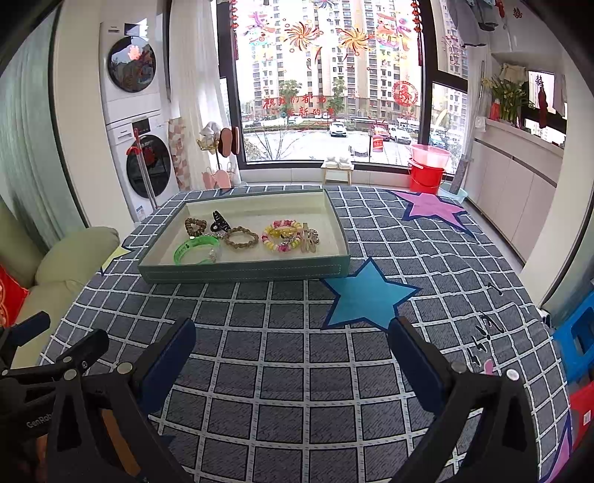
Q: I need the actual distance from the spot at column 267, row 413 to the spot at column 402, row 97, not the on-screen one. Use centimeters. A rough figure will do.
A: 225 centimeters
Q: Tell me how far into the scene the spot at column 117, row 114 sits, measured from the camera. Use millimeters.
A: 934 millimeters
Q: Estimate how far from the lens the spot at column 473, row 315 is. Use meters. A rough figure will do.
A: 0.21 meters
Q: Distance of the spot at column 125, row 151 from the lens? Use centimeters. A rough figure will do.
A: 111 centimeters
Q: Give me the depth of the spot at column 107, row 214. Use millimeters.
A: 833 millimeters
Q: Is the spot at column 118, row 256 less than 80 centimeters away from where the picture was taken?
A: yes
